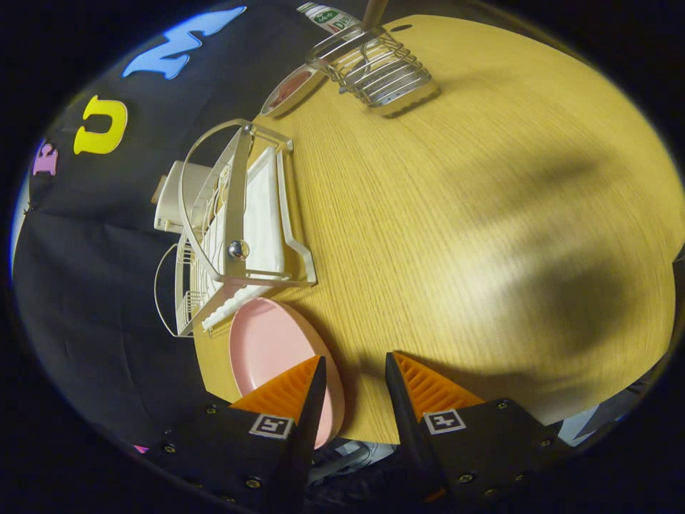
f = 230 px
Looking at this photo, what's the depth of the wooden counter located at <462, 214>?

The camera sees the wooden counter located at <462, 214> at a depth of 12.5 centimetres.

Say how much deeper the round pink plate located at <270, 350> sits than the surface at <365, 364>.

The round pink plate located at <270, 350> is more remote from the camera than the surface at <365, 364> by 7.4 centimetres.

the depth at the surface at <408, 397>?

In camera coordinates, the surface at <408, 397> has a depth of 8.3 centimetres.

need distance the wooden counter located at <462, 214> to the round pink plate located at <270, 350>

The straight-line distance between the wooden counter located at <462, 214> and the round pink plate located at <270, 350> is 23.0 centimetres.

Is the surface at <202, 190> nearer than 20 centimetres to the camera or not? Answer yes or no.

no

